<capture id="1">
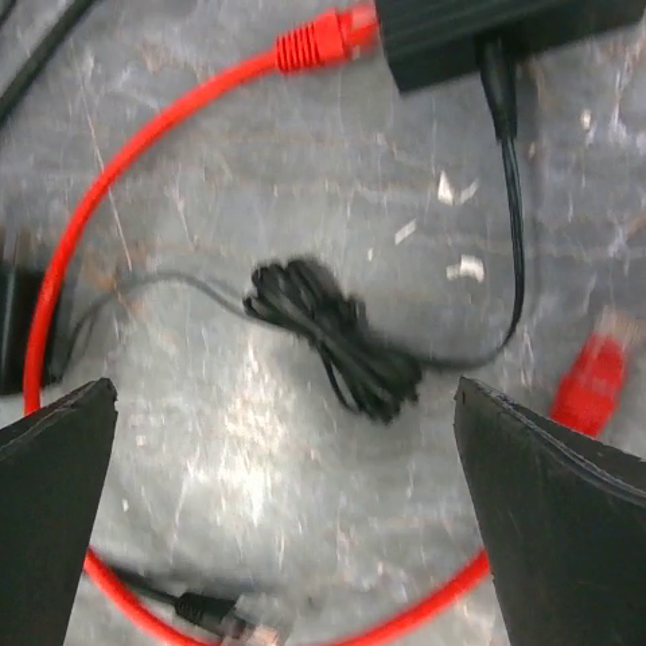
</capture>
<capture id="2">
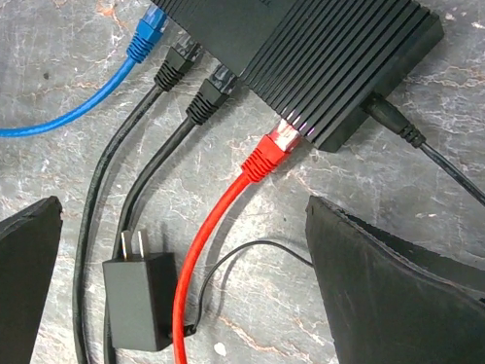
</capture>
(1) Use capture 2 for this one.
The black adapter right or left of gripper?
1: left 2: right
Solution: 1
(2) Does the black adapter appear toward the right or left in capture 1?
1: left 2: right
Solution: 2
